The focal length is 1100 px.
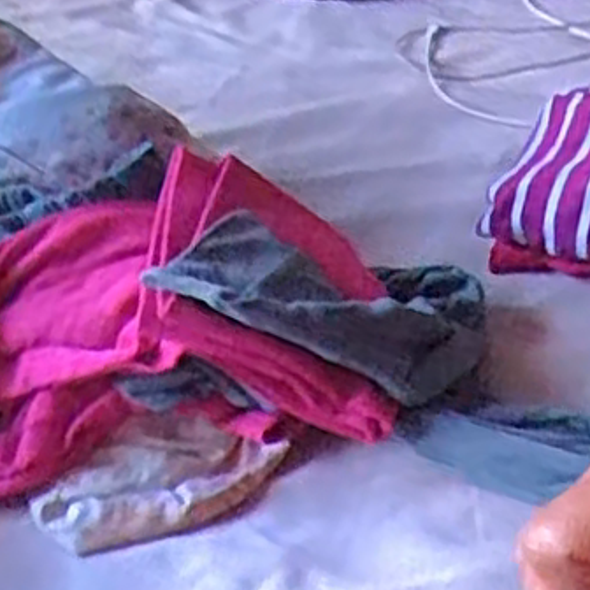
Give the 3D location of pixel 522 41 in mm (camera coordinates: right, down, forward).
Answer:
(235, -262, 1119)

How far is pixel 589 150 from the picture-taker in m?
0.811

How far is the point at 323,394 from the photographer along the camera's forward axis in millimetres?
624

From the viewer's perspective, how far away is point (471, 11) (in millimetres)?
1195

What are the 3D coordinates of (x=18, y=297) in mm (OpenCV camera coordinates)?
(-167, 2, 677)

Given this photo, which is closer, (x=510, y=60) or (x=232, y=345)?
(x=232, y=345)

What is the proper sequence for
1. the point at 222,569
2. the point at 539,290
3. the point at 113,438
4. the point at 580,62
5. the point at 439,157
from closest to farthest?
the point at 222,569 → the point at 113,438 → the point at 539,290 → the point at 439,157 → the point at 580,62

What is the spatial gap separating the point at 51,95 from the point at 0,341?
190 millimetres

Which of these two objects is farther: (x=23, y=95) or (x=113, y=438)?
(x=23, y=95)

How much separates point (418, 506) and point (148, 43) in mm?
716

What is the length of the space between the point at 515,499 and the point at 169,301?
0.746 feet

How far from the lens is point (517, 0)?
3.975ft

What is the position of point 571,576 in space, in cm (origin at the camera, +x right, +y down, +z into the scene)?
(6.7, 6.9, 26.4)

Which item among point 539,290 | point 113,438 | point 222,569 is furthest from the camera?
point 539,290

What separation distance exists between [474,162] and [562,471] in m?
0.395

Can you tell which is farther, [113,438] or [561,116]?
[561,116]

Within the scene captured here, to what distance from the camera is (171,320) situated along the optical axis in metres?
0.608

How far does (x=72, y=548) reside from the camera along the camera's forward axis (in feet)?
2.054

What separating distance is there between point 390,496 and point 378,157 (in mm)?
411

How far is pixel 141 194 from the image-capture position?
0.701m

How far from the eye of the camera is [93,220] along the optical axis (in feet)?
2.232

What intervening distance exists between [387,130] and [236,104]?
165mm

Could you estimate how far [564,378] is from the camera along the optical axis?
26.96 inches
